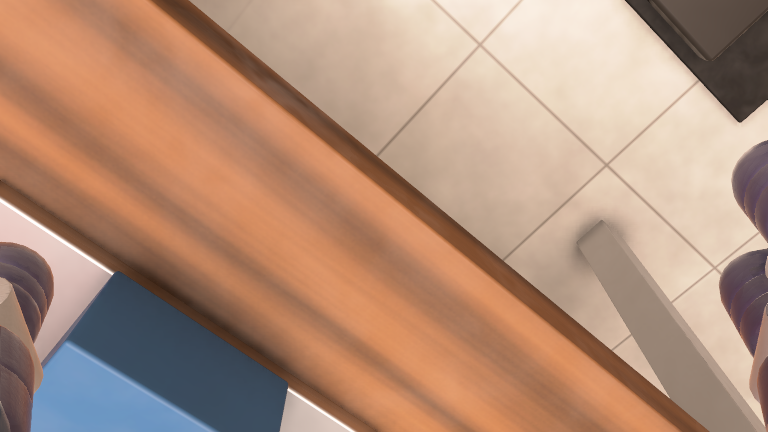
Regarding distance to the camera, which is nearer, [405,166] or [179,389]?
[179,389]

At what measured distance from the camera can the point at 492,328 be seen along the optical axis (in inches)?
13.01

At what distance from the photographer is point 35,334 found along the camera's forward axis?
0.384ft

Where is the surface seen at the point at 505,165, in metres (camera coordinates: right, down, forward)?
(0.203, -0.084, 1.082)

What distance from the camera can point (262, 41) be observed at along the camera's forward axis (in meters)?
0.993

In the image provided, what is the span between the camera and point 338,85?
102.3 cm

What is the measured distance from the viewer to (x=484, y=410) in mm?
353

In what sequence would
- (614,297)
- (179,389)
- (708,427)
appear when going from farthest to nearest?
1. (614,297)
2. (708,427)
3. (179,389)

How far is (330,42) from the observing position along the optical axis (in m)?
0.995

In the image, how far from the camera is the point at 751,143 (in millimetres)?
1070

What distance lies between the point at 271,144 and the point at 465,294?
120 millimetres

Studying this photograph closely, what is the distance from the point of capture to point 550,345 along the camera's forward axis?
13.19 inches

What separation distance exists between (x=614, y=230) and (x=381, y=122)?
0.452m

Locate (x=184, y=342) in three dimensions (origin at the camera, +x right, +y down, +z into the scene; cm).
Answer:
(-9.0, 5.7, 29.3)

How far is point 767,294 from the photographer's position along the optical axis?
116 millimetres

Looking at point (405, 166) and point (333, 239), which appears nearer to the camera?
point (333, 239)

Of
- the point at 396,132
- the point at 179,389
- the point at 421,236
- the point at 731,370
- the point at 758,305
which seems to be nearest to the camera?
the point at 758,305

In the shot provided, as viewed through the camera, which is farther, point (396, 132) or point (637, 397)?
point (396, 132)

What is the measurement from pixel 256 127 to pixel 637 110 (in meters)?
0.900

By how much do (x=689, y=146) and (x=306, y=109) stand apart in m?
0.941

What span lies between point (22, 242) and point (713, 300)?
3.931ft

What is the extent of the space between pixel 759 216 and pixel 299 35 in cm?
94.3

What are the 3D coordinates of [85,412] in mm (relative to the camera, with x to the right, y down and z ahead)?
(-120, 79, 262)
